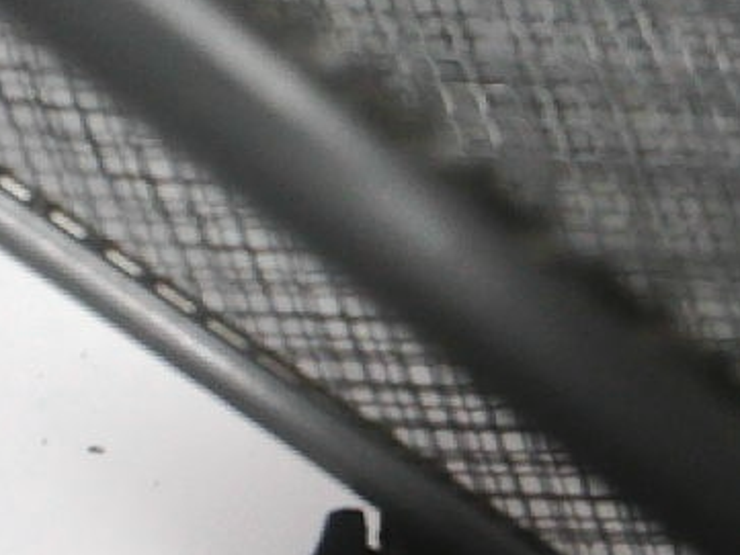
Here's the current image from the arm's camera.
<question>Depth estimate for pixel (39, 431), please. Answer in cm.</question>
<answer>about 19.7 centimeters</answer>
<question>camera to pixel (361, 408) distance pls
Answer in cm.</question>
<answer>about 17.7 centimeters</answer>
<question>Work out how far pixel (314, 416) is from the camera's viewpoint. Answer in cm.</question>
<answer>about 11.1 centimeters</answer>
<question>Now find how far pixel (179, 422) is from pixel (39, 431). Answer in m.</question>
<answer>about 0.027 meters</answer>
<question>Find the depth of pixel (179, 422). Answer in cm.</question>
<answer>about 19.9 centimeters</answer>
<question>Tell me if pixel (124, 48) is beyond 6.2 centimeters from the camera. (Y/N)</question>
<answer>Y</answer>
